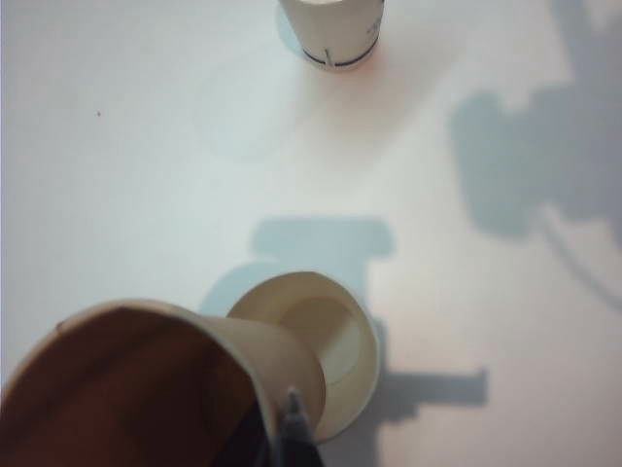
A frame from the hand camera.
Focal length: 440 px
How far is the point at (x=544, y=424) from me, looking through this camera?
24.5 centimeters
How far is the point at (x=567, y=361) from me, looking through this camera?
24.9 centimeters
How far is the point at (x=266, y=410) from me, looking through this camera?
8.3 centimeters
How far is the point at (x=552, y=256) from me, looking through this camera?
26.0 centimeters
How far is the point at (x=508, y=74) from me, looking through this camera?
28.3 centimeters
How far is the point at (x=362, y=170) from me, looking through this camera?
28.4 centimeters
